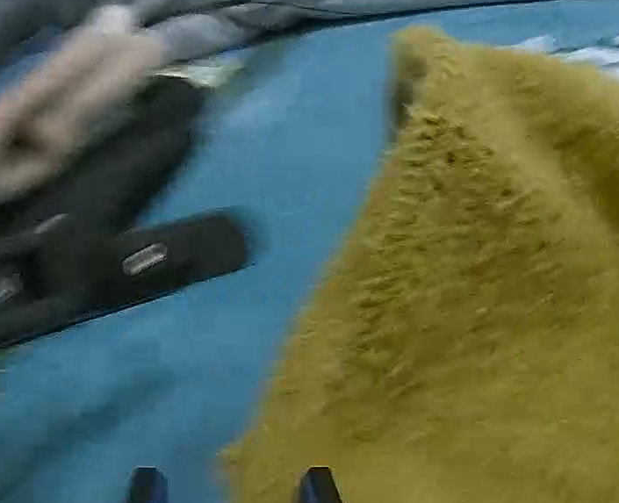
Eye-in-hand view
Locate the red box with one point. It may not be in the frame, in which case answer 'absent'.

absent

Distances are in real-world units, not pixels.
Distance between the spot at (3, 464) and the spot at (587, 285) please

28.1 cm.

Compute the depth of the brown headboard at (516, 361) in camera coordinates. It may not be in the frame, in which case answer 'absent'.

absent

At which pixel can you see an olive-green knitted garment, and how far away, in cm? It may not be in the frame, in which case answer 'absent'.

(565, 340), 14.6 cm

